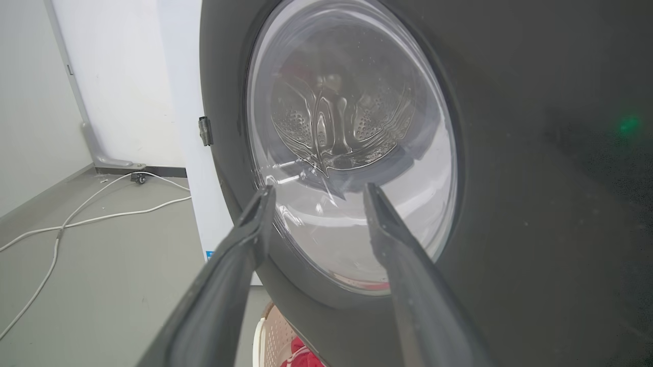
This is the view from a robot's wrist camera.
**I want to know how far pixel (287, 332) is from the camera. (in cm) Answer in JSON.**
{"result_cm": 51.4}

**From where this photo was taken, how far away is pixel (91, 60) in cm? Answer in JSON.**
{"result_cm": 87.5}

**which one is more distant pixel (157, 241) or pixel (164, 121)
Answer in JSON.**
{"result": "pixel (164, 121)"}

